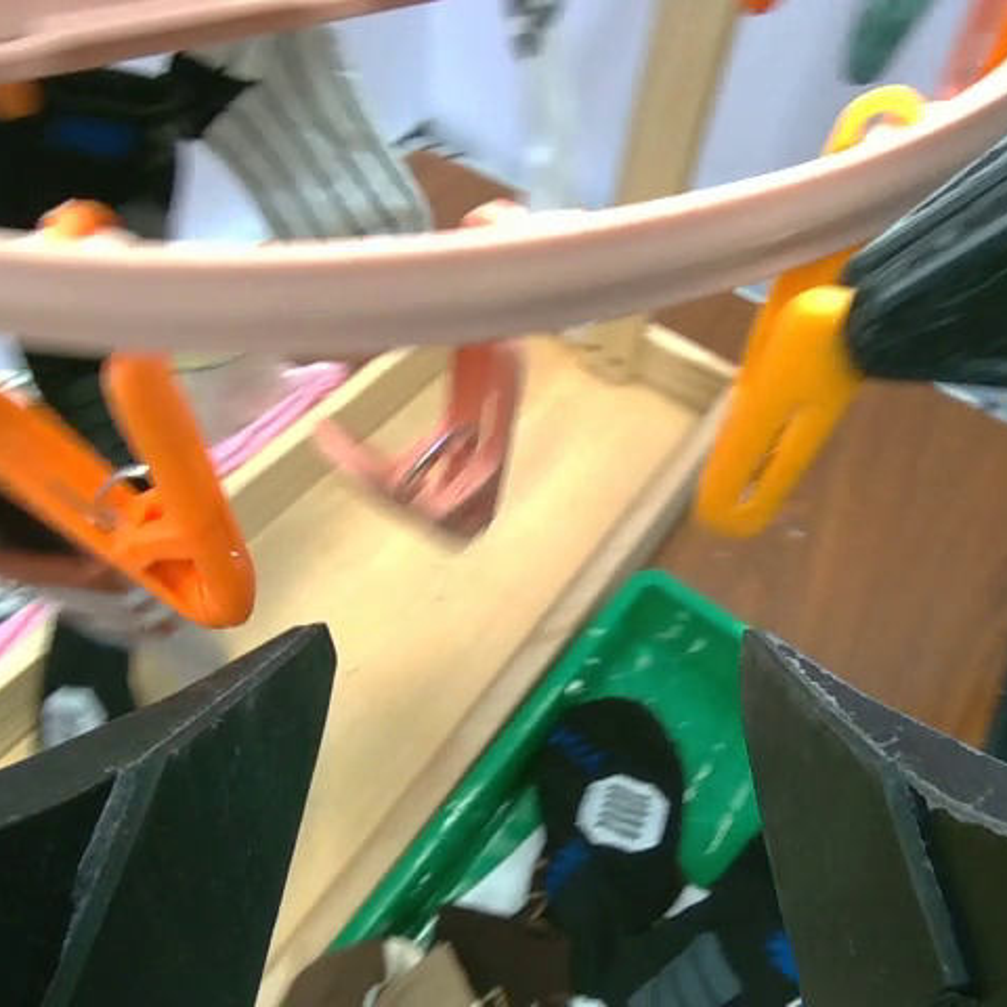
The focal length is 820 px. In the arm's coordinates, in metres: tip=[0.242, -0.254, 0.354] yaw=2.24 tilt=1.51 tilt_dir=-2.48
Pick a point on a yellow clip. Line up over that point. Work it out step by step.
Yellow clip: at (796, 387)
Spot straight below the gripper: (503, 951)
Error right in the picture ≈ 0.035 m
Error up in the picture ≈ 0.016 m
Picture right, in the arm's axes = (cos(yaw), sin(yaw)) = (cos(2.24), sin(2.24)) = (-0.620, 0.784)
Picture up, in the arm's axes = (-sin(yaw), cos(yaw)) = (-0.784, -0.620)
Move = error right × picture right + error up × picture up = 0.035 × (-0.620, 0.784) + 0.016 × (-0.784, -0.620) = (-0.034, 0.018) m
Goal = tip + move = (0.242, -0.254) + (-0.034, 0.018) = (0.208, -0.236) m
Distance to move = √((-0.034)² + 0.018²) = 0.038 m
Lined up to begin with (within 0.02 m)? 0.038 ≥ 0.02, so no
